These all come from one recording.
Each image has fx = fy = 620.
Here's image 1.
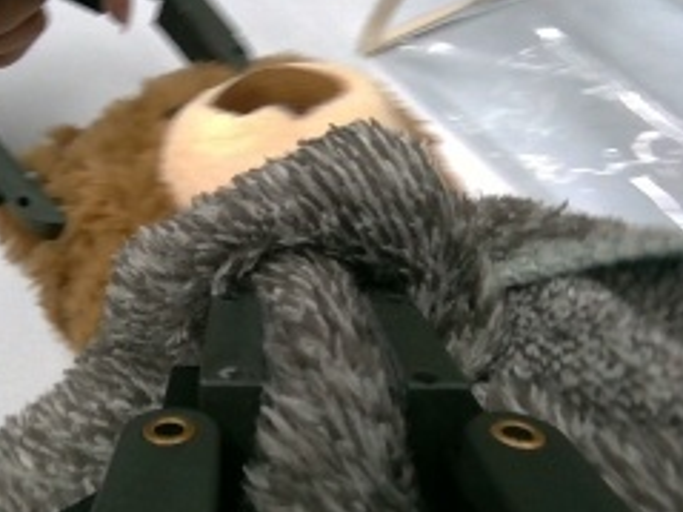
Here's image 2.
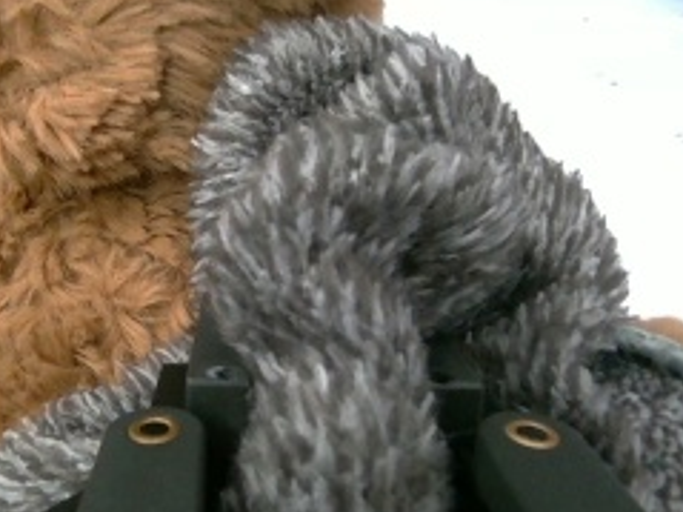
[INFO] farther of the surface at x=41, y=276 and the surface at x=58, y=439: The surface at x=41, y=276
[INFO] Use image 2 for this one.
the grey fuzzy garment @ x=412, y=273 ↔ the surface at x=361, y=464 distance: 2.9 cm
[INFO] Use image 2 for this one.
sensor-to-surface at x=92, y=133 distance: 11.6 cm
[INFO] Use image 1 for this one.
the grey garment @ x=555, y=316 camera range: 11.2 cm
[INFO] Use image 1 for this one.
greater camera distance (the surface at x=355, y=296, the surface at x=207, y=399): The surface at x=355, y=296
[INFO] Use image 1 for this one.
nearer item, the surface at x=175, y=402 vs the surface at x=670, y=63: The surface at x=175, y=402
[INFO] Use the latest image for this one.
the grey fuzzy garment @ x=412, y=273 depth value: 8.6 cm
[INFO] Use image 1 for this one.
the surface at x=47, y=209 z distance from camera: 15.3 cm
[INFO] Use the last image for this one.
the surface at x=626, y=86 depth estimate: 26.1 cm
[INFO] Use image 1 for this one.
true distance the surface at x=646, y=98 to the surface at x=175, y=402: 33.9 cm
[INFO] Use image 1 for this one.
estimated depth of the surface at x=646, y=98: 35.2 cm
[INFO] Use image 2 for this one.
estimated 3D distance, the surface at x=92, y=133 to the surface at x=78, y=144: 0.4 cm
